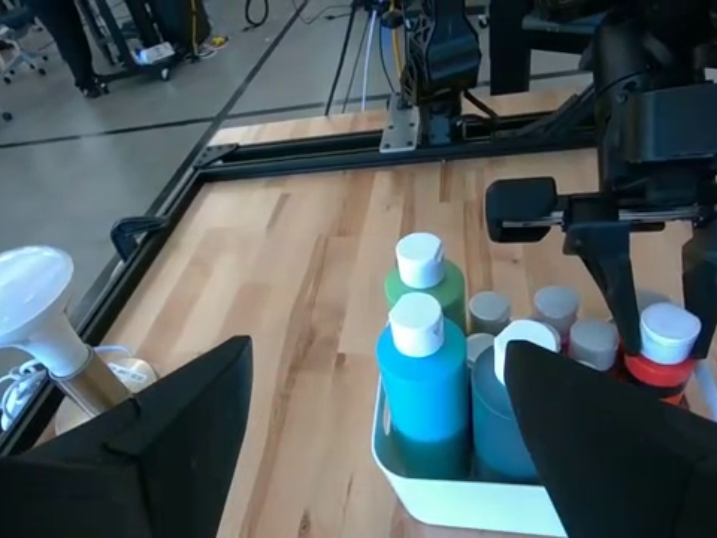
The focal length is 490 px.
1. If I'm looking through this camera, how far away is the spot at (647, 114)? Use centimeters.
It's 23.2 centimeters away.
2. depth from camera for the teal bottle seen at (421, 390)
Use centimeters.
Looks like 25.5 centimeters.
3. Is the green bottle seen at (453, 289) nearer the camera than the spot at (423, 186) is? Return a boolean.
True
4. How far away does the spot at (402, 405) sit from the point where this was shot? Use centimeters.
Depth: 27.1 centimeters.
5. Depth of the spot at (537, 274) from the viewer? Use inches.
18.9 inches, roughly.
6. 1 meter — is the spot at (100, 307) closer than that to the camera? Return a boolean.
True
